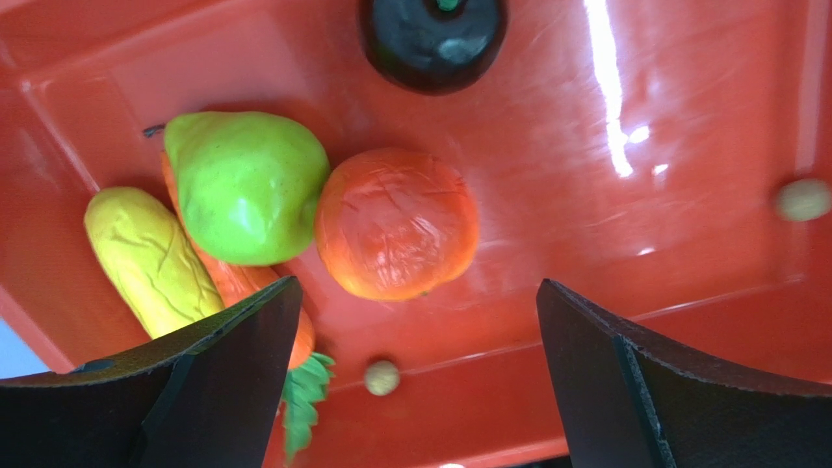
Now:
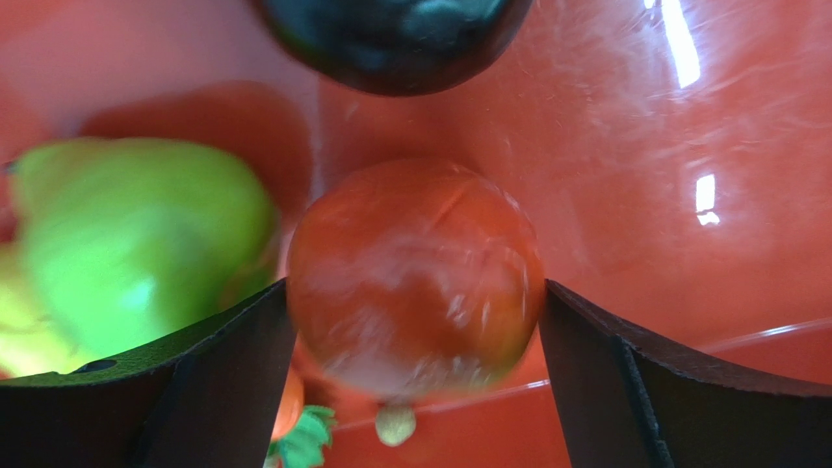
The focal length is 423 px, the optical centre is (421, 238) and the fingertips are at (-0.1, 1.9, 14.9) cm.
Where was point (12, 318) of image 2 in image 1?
[128, 234]
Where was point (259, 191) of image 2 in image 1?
[323, 152]
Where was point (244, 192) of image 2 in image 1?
[316, 149]
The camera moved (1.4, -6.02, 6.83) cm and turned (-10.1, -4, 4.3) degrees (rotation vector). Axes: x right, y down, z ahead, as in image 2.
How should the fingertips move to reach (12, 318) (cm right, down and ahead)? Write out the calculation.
Same point in image 1: (128, 234)
Lens distortion: small
With the camera's turn undone = (128, 234) rotated by (10.1, 4, -4.3) degrees = (164, 181)
Parallax in x = 164 - 12 = 152 px
Pixels from centre = 164 - 421 = -257 px
Depth = (focal length · move right - pixels from centre · move ahead) / parallax = (423 · 1.4 - (-257) · 6.83) / 152 = (592.2 - (-1755.31)) / 152 = 2347.51 / 152 = 15.4 cm
Right of the camera ≈ -15.1 cm
Down from the camera ≈ 3.0 cm
From the fingertips = (right, down, depth) - fingertips = (-15.1, 3.0, 15.4) - (-0.1, 1.9, 14.9) = (-15.0, 1.1, 0.5) cm
Between the fingers? no
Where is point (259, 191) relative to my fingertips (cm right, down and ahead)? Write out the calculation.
Same point in image 1: (323, 152)
Lens distortion: small
With the camera's turn undone = (323, 152) rotated by (10.1, 4, -4.3) degrees = (340, 80)
Parallax in y = 80 - 191 = -111 px
Pixels from centre = 80 - 238 = -158 px
Depth = (focal length · move down - pixels from centre · move ahead) / parallax = (423 · (-6.02) - (-158) · 6.83) / (-111) = (-2546.46 - (-1079.14)) / (-111) = -1467.32 / (-111) = 13.2 cm
Right of the camera = (x - centre x) · depth / focal length = (259 - 421) · 13.2 / 423 = -5.1 cm
Down from the camera = (y - centre y) · depth / focal length = (191 - 238) · 13.2 / 423 = -1.5 cm
From the fingertips = (right, down, depth) - fingertips = (-5.1, -1.5, 13.2) - (-0.1, 1.9, 14.9) = (-5.0, -3.4, -1.7) cm
Between the fingers? no
